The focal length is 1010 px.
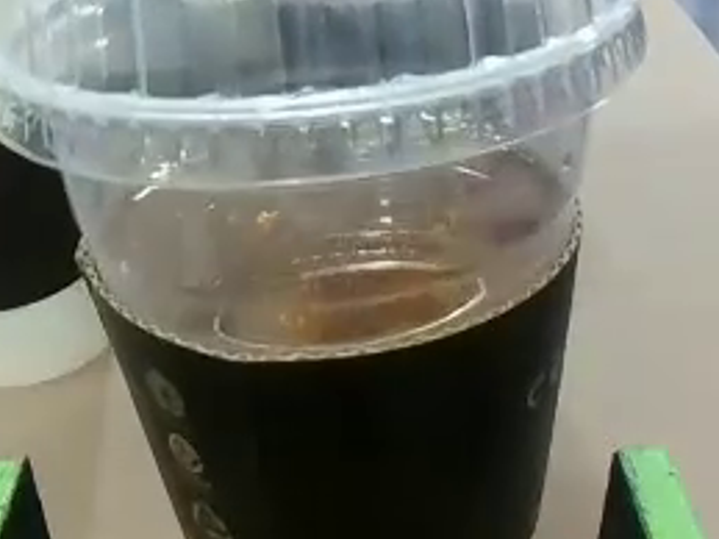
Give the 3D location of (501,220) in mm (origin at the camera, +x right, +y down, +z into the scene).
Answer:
(17, -6, 119)

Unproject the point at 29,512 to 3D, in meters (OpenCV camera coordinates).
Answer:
(-0.045, 0.034, 0.131)

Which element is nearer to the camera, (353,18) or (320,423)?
(353,18)

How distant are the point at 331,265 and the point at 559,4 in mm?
39

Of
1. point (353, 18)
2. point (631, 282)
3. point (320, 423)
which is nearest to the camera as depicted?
point (353, 18)

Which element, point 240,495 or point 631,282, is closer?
point 240,495

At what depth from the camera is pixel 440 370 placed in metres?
0.127

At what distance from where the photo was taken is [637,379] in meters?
0.288

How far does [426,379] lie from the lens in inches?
5.00

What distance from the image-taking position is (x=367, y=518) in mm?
139

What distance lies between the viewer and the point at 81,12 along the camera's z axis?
107 mm

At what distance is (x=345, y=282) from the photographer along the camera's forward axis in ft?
0.380

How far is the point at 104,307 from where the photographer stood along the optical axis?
0.137m

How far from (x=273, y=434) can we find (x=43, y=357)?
19.8 centimetres

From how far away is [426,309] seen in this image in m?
0.121

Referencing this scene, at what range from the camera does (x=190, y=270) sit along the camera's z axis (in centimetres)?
11.7

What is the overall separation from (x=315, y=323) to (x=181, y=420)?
3.0cm

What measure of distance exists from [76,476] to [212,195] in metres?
0.190

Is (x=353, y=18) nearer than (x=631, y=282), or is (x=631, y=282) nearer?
(x=353, y=18)

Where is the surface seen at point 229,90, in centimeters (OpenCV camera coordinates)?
(-1.3, -1.8, 10.2)

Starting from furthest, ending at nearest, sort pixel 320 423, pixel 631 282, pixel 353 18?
pixel 631 282
pixel 320 423
pixel 353 18

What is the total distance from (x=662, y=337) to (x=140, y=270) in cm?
21.9

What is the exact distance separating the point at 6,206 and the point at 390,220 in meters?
0.193
